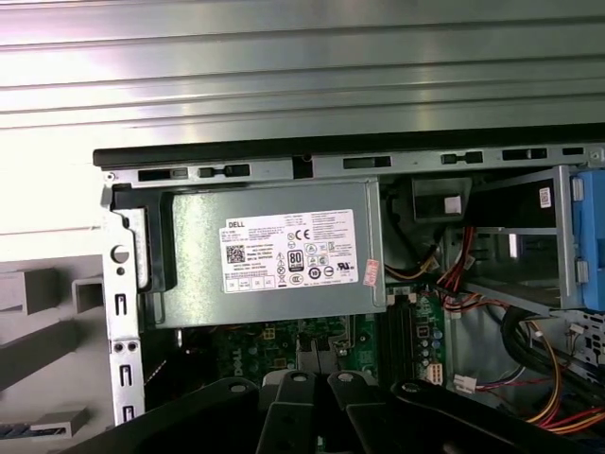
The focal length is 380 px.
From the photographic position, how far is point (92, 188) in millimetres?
366

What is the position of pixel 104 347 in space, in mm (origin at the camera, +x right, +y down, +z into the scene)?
(-192, 111, 363)

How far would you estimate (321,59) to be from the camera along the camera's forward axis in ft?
1.213

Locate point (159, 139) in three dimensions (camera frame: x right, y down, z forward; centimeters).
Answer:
(-13.9, -9.3, 36.7)

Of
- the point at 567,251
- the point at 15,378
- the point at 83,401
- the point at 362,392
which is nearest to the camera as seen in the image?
the point at 362,392

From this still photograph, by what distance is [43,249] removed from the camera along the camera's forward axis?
365 millimetres

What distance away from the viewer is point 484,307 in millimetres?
384

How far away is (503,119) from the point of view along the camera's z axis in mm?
376

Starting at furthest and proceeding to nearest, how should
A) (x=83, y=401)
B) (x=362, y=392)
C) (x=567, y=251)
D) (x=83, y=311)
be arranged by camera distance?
1. (x=83, y=401)
2. (x=83, y=311)
3. (x=567, y=251)
4. (x=362, y=392)

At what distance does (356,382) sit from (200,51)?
35.8 centimetres

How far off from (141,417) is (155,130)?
332 mm

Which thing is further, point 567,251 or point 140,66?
point 140,66

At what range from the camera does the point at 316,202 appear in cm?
21.6

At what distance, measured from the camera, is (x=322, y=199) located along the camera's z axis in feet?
0.710

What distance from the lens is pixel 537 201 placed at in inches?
9.66

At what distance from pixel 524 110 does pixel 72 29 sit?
457 millimetres

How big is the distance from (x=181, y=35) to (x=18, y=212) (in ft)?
0.775

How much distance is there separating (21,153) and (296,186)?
1.029 ft

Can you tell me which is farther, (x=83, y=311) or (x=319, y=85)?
(x=319, y=85)

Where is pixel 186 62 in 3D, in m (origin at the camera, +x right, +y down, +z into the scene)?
(-0.112, -0.169, 0.366)

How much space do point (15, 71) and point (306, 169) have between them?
0.344 metres

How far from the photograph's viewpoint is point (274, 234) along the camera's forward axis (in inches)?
8.50

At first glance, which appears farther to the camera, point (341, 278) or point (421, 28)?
point (421, 28)
